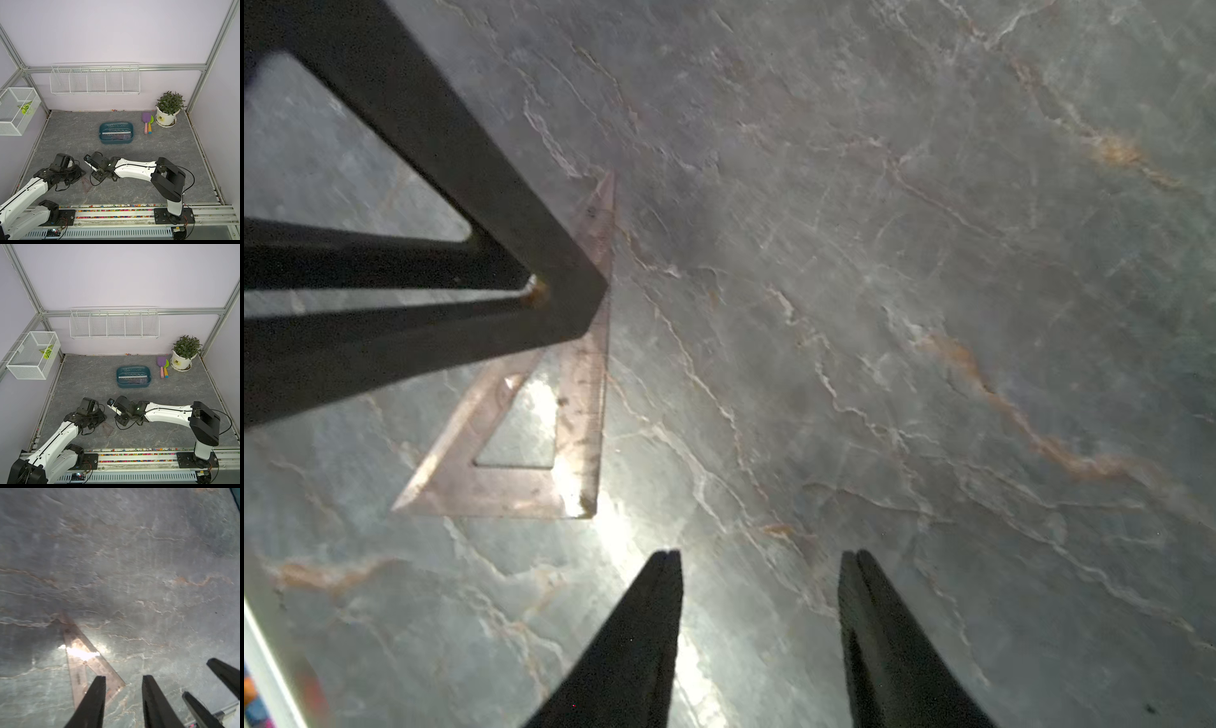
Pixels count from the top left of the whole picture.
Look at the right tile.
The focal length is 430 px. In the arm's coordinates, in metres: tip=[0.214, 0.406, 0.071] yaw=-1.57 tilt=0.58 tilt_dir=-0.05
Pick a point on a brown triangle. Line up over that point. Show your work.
Brown triangle: pixel (578, 395)
Where the gripper would land: (752, 510)
Gap right in the image ≈ -0.063 m
Gap up in the image ≈ 0.038 m
Image right, in the arm's axes = (cos(yaw), sin(yaw)) = (cos(-1.57), sin(-1.57)) = (0.001, -1.000)
Image up, in the arm's axes = (-sin(yaw), cos(yaw)) = (1.000, 0.001)
Move = gap right × image right + gap up × image up = -0.063 × (0.001, -1.000) + 0.038 × (1.000, 0.001) = (0.038, 0.063) m
Goal = tip + move = (0.214, 0.406) + (0.038, 0.063) = (0.252, 0.469) m
Distance to move = √(0.038² + 0.063²) = 0.074 m
Lined up to begin with (within 0.02 m)? 0.074 ≥ 0.02, so no
